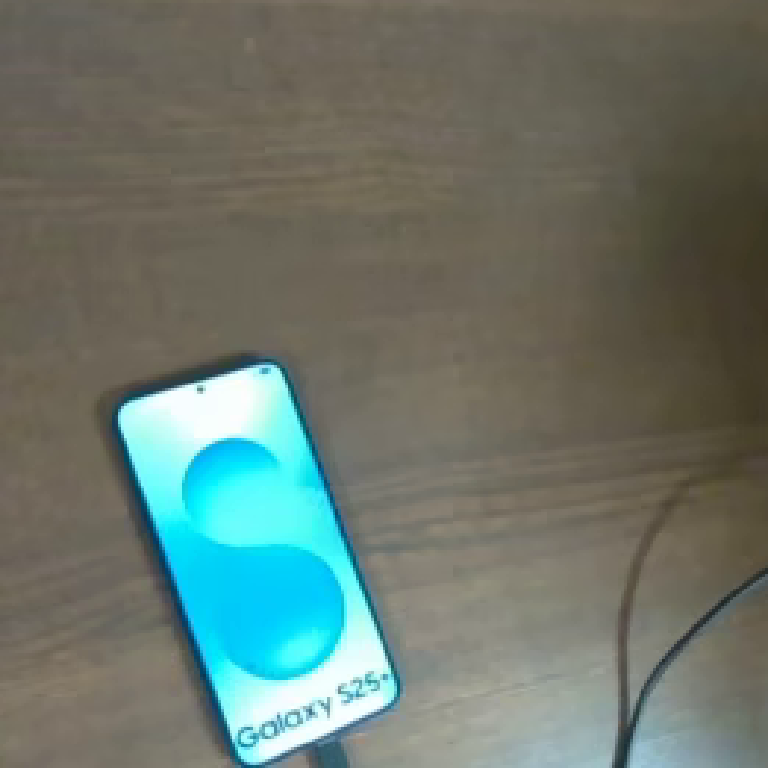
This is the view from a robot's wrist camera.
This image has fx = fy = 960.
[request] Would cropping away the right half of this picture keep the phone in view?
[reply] yes
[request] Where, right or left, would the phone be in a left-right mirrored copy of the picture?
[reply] right
